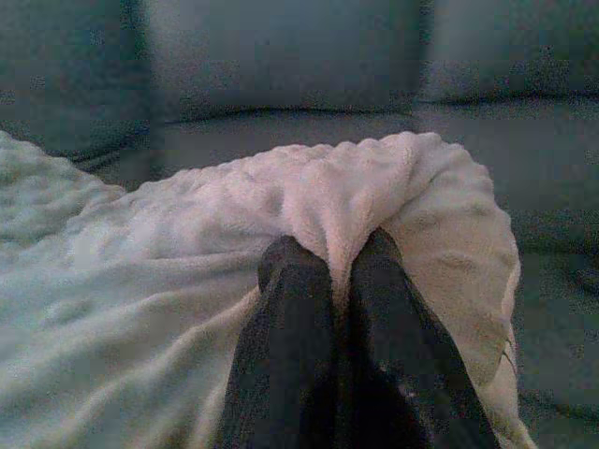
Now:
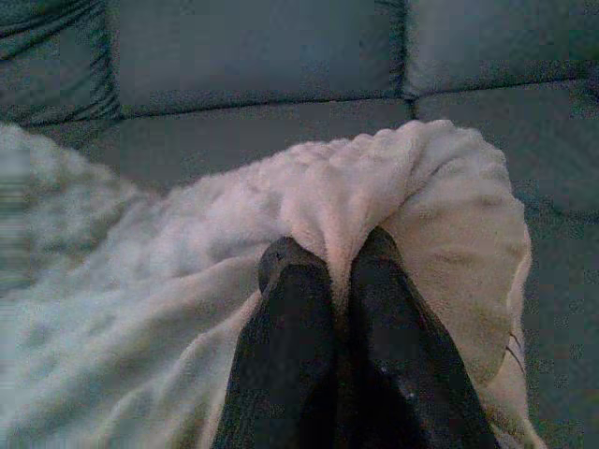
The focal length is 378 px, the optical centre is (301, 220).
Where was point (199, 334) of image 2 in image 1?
moved
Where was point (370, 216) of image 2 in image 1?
moved
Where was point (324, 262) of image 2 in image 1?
moved
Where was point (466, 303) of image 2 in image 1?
moved
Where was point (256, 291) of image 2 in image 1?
moved
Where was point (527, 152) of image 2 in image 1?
[543, 345]
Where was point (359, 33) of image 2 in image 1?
hidden
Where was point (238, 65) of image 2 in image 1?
hidden
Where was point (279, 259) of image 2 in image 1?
on the gripper
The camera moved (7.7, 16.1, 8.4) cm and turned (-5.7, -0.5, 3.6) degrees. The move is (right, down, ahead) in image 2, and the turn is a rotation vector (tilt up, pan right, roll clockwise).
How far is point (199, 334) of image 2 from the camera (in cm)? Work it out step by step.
Same point in image 1: it moved, so can't triangulate
Depth ≈ 9.6 cm
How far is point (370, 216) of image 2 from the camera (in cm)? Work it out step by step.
Same point in image 1: it moved, so can't triangulate
Depth ≈ 9.2 cm
